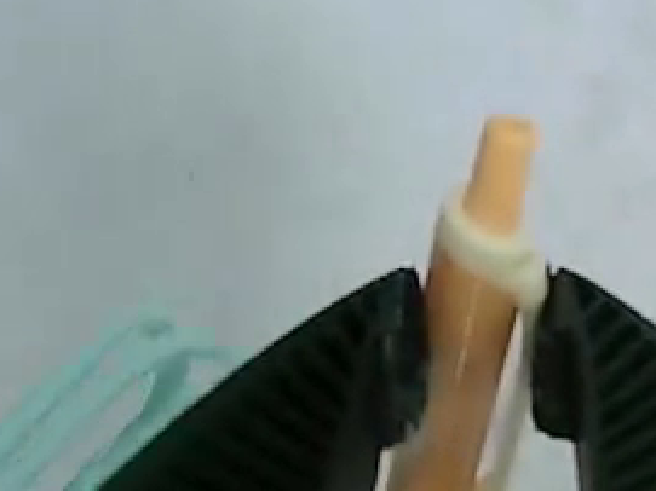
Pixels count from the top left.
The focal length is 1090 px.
the spot at (410, 187) or the spot at (511, 272) nearer camera: The spot at (511, 272).
sensor-to-spot at (357, 480) distance: 4.4 inches.
the spot at (180, 81) depth (from camera): 11.5 inches.
deeper object, the spot at (236, 342) vs the spot at (463, 315): The spot at (236, 342).
the spot at (415, 359) observed depth: 4.9 inches.
the spot at (415, 359) distance from the spot at (180, 81): 7.2 inches.
